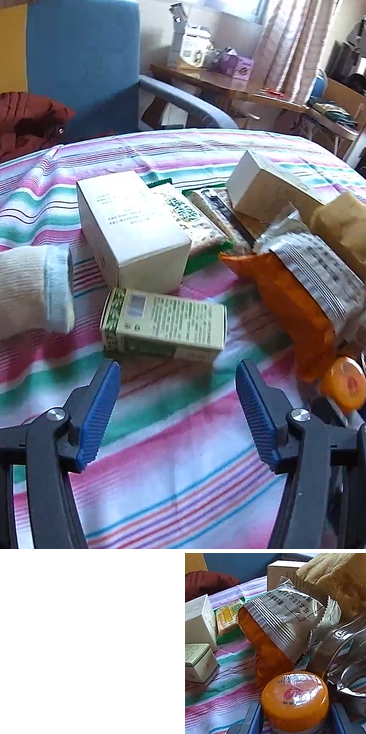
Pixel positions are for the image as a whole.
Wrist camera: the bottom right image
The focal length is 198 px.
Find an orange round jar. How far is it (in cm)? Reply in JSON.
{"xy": [295, 698], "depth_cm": 10.6}
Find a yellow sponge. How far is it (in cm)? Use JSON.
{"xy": [344, 575], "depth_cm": 14.3}
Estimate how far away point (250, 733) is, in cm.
8.7
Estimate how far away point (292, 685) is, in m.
0.114
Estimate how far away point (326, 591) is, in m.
0.148
